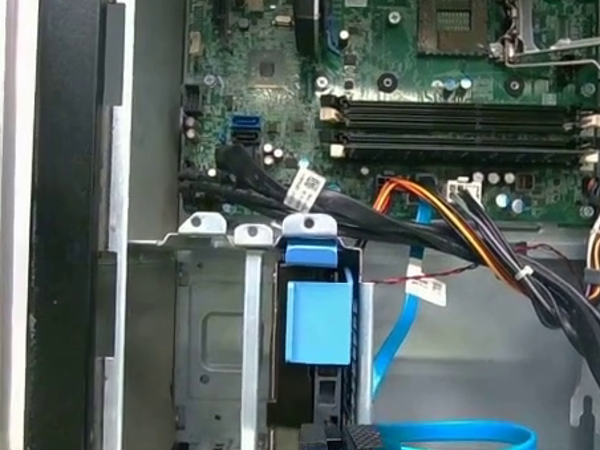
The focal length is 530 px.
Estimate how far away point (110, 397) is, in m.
0.158
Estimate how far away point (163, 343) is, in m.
0.294
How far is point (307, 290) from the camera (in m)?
0.165
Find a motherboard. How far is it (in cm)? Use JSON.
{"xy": [345, 47], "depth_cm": 30.9}
